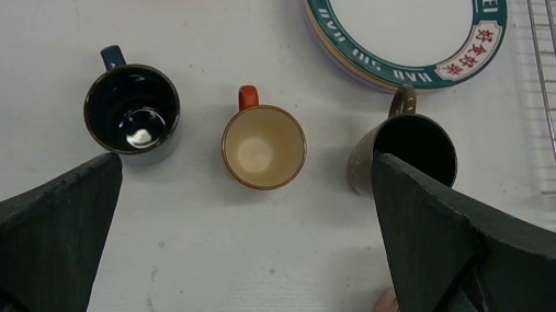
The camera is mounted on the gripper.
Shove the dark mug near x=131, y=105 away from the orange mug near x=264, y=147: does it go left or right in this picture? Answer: Left
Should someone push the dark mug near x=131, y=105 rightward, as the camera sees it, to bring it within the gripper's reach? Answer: Yes
